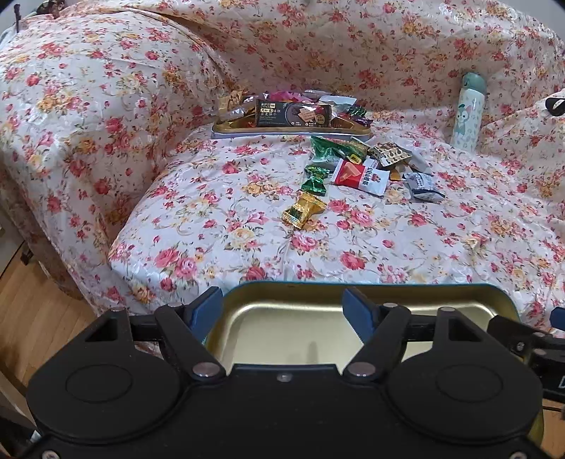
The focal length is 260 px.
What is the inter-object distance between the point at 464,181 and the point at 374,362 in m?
0.462

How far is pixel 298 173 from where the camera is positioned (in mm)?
393

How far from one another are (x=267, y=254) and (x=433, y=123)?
21.70 inches

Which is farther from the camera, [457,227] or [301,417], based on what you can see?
[457,227]

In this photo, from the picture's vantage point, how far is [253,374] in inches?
2.34

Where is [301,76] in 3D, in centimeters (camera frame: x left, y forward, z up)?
(-3.7, 54.2, 36.1)

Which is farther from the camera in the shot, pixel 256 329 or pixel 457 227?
pixel 457 227

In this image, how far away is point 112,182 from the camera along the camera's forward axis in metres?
0.325

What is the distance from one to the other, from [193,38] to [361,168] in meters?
0.457

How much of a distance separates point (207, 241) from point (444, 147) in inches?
19.39

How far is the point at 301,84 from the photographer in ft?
1.846

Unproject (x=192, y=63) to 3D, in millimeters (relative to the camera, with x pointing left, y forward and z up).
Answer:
(188, 435, 340)

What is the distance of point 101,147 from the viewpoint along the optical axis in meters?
0.288

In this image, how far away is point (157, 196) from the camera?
355 millimetres

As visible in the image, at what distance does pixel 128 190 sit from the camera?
36.4 centimetres

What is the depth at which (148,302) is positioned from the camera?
0.873 feet

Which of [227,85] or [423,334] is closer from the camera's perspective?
[423,334]

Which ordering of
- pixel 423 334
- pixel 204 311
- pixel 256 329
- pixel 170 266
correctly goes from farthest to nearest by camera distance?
pixel 170 266 > pixel 256 329 > pixel 204 311 > pixel 423 334

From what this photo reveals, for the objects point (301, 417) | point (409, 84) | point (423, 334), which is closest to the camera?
point (301, 417)

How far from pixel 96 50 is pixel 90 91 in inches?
4.06

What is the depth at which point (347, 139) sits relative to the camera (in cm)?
44.4

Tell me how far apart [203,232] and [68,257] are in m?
0.214

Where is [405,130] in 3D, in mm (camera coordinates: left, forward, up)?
(-283, 541, 234)
